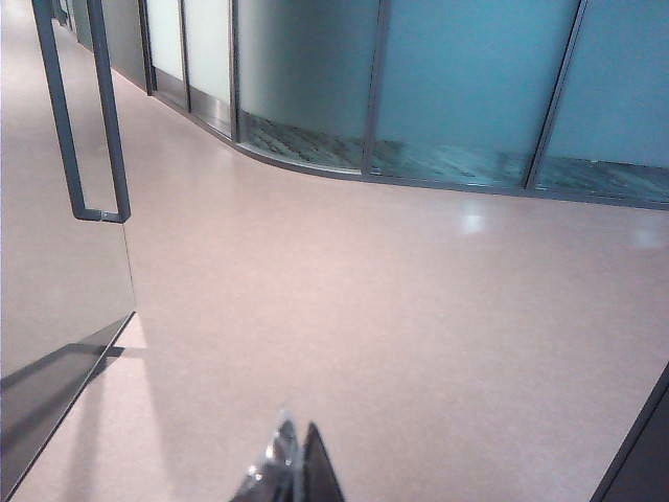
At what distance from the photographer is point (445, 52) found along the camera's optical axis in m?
2.294

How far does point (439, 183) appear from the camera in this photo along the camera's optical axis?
2.636 meters

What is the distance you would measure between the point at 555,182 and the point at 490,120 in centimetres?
56.9

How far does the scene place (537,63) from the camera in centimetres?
233.8

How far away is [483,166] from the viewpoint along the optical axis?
102.55 inches

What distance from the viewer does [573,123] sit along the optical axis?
8.162 ft

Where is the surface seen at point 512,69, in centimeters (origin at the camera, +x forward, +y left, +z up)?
(234.3, -83.2, 89.8)

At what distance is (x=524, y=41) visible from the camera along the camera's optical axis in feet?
7.485

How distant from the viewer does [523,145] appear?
2552 mm

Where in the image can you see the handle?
(111, 126)

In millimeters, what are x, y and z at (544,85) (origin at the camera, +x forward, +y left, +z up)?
(2390, -1005, 837)

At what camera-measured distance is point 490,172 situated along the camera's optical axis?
8.605 feet
